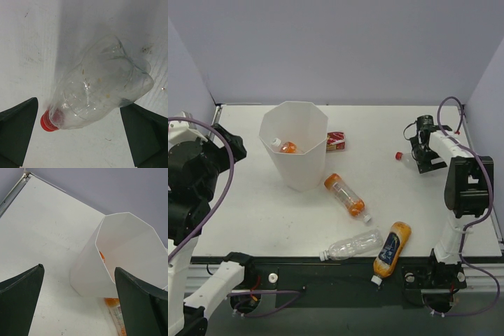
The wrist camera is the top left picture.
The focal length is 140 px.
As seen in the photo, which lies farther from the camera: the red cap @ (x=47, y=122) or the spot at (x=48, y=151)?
the spot at (x=48, y=151)

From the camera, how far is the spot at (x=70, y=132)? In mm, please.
It's about 226 millimetres away.

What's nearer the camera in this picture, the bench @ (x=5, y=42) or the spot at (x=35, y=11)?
That's the spot at (x=35, y=11).

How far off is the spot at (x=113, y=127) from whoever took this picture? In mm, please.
I'd estimate 200 millimetres.

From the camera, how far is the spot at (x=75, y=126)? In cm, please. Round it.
Roughly 16 centimetres.

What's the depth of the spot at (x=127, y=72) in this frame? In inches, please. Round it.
Somewhere near 5 inches.

